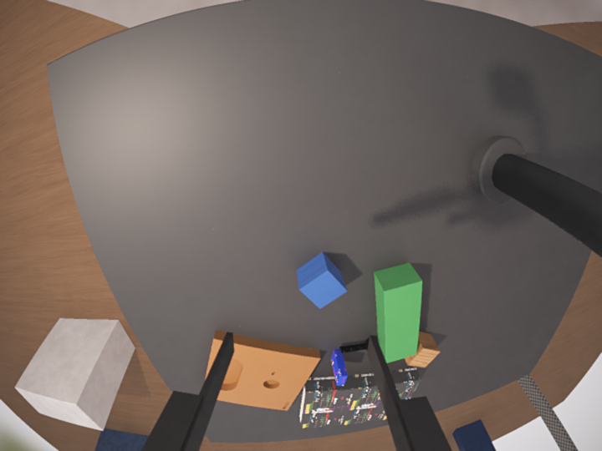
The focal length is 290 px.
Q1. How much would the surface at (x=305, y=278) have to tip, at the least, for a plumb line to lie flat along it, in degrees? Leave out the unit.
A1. 0

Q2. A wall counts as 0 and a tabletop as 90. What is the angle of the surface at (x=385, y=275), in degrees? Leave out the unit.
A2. 0

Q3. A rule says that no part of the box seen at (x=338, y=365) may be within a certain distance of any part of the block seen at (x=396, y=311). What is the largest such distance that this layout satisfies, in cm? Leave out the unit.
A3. 6.2

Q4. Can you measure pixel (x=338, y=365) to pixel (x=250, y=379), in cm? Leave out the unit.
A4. 14.8

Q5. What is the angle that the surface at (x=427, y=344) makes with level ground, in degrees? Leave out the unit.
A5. 90

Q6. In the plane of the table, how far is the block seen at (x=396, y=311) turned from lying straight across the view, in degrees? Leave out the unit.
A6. 79

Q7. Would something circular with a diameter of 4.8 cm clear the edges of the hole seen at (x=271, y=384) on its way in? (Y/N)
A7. N.

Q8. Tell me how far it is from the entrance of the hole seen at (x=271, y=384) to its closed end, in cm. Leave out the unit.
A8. 1.0

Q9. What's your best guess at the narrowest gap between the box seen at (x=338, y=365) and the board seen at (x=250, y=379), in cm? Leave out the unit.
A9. 2.4

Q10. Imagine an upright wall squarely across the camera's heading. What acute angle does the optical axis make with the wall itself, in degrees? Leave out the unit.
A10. 26

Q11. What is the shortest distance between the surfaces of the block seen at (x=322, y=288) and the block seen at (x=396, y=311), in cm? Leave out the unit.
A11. 4.5

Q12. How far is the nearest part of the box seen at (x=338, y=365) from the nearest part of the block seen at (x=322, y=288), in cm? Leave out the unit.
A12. 13.1

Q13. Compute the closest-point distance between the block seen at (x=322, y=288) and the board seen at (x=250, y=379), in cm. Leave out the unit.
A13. 11.6

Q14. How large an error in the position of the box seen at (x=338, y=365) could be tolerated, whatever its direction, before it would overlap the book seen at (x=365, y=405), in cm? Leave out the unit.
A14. 5.3

